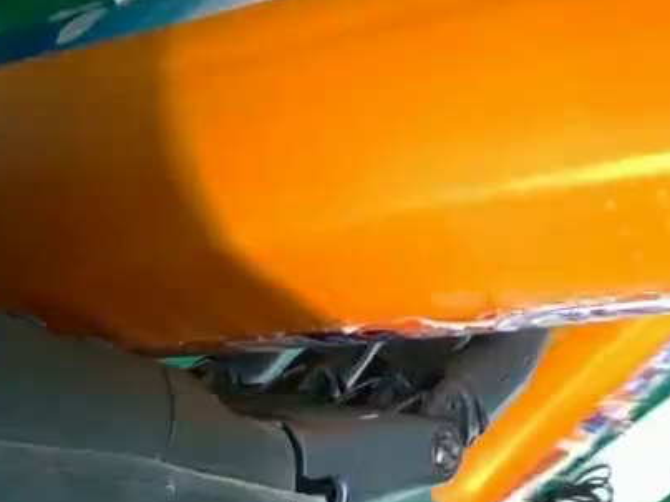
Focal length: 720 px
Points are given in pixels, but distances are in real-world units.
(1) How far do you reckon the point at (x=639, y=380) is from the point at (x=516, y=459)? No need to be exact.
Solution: 0.08 meters
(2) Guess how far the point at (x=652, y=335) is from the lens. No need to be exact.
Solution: 0.39 meters
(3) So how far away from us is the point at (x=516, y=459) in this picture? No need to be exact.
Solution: 0.41 meters
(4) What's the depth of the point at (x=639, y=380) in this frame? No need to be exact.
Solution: 0.40 meters
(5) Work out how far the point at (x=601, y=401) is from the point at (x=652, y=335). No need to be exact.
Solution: 0.05 meters
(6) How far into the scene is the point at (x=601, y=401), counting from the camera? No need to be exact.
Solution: 0.40 meters
